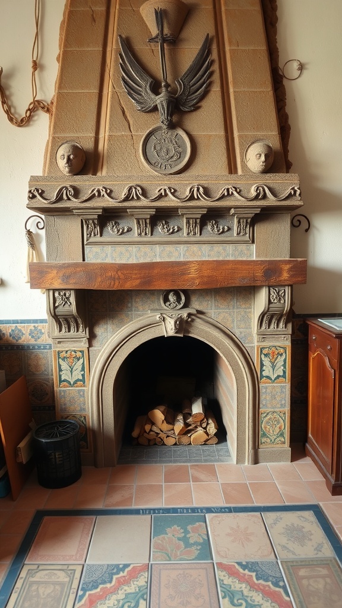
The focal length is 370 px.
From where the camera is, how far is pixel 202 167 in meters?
2.46

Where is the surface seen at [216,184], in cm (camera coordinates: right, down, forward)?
(29, -75, 237)

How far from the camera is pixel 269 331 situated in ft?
8.59

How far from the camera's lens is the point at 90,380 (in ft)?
8.66

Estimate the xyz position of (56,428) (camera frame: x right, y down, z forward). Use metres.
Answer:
(-0.80, 0.87, 2.60)

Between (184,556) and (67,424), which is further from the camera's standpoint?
(67,424)

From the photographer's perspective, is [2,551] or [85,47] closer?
[2,551]

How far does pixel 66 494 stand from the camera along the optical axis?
95.8 inches

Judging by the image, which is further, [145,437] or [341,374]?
[145,437]

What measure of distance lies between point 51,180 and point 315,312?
83.1 inches

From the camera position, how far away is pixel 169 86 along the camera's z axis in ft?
8.00

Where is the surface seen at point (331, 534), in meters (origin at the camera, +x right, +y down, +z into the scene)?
(0.87, 1.26, 2.04)

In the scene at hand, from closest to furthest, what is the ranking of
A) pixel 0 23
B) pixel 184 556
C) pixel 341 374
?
pixel 184 556
pixel 341 374
pixel 0 23

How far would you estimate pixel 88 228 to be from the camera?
2.46 meters

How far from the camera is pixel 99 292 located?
260cm

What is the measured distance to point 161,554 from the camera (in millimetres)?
1926

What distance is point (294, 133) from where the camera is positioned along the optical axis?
2.77 meters

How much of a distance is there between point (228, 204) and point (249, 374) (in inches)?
46.3

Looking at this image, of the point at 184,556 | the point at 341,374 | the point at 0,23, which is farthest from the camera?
the point at 0,23

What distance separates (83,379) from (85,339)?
0.97ft

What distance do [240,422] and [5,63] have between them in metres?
3.14

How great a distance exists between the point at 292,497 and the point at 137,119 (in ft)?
8.67

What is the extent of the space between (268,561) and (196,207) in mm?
1994
